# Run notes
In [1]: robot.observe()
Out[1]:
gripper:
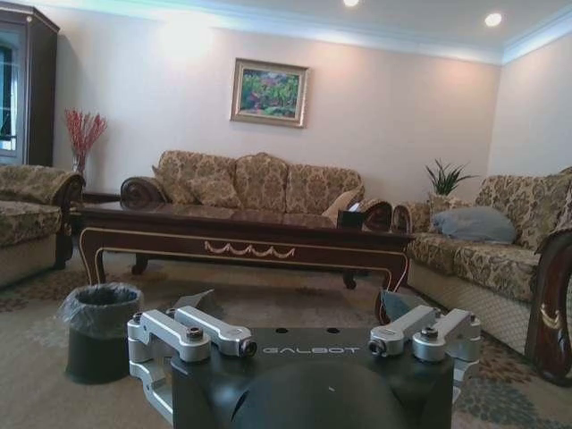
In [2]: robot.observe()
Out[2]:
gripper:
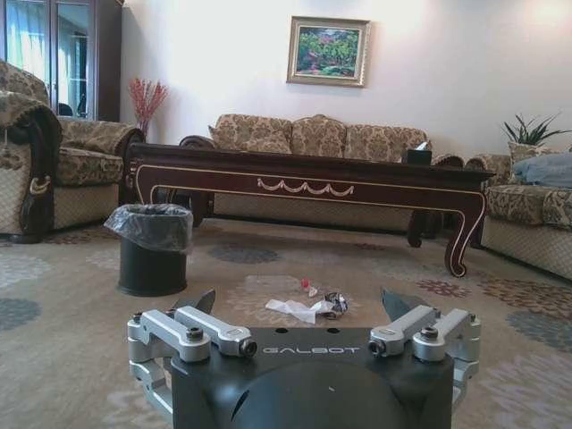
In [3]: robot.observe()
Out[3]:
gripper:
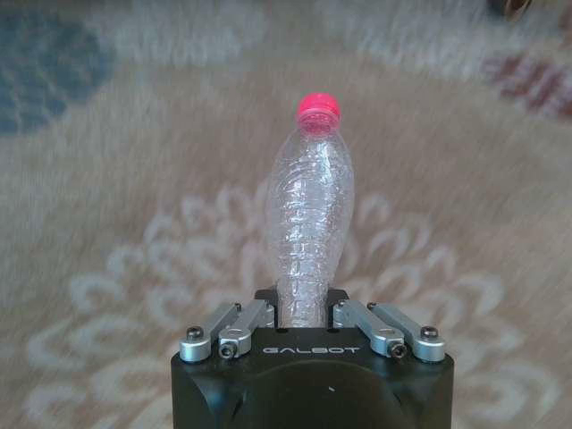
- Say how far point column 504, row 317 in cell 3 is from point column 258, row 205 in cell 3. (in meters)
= 0.28
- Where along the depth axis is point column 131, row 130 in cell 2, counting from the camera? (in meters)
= 2.37
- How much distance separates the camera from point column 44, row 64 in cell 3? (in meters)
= 0.54
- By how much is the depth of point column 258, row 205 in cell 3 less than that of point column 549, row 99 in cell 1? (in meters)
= 2.85
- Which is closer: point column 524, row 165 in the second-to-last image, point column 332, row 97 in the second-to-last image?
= point column 524, row 165 in the second-to-last image
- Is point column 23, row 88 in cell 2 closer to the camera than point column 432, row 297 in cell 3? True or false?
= False.
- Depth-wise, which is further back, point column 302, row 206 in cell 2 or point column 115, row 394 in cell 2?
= point column 302, row 206 in cell 2
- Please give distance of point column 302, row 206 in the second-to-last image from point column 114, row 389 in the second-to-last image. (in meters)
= 2.20
